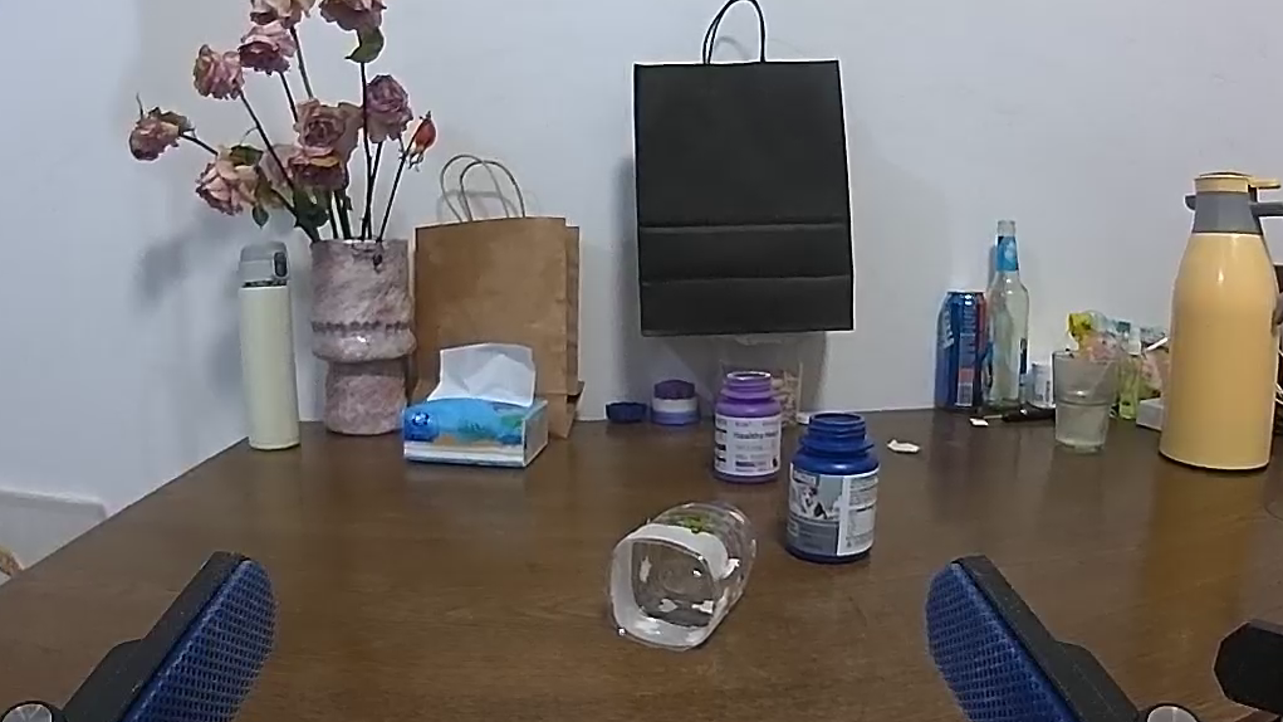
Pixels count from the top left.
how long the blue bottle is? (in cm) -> 10.4 centimetres
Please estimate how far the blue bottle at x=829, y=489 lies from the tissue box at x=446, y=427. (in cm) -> 41.6 centimetres
